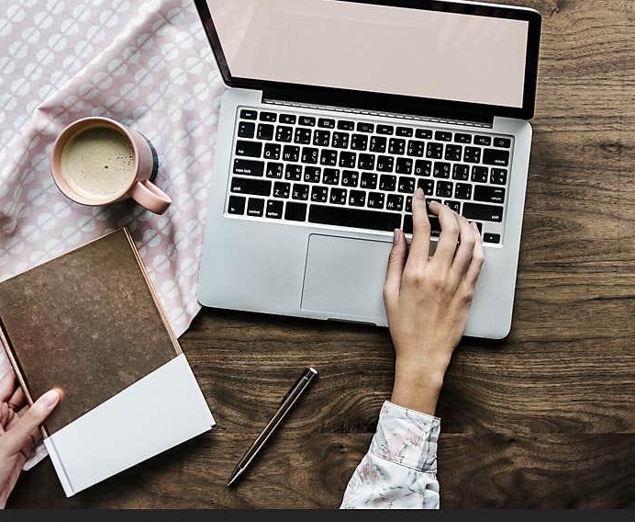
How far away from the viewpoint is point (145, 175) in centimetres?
75

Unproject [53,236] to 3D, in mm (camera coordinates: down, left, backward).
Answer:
(-29, 312, -792)

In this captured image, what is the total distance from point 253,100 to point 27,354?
0.39m

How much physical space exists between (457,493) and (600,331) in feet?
0.82

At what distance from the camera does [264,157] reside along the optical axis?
2.47 feet

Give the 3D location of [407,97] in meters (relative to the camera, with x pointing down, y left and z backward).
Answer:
(-0.18, -0.10, -0.73)

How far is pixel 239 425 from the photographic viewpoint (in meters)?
0.79

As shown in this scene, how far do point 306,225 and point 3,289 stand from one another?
357mm

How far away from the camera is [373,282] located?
762 millimetres

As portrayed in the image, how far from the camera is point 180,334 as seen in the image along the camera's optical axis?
2.57 ft

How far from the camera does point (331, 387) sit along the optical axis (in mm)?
788

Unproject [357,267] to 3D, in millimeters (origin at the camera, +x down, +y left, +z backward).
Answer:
(8, -45, -760)

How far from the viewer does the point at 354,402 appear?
2.59 feet

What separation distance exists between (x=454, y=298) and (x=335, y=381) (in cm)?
17

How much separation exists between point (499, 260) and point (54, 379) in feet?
1.71

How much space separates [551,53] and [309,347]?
444 mm

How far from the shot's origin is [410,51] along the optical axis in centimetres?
67

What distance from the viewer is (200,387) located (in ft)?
2.58
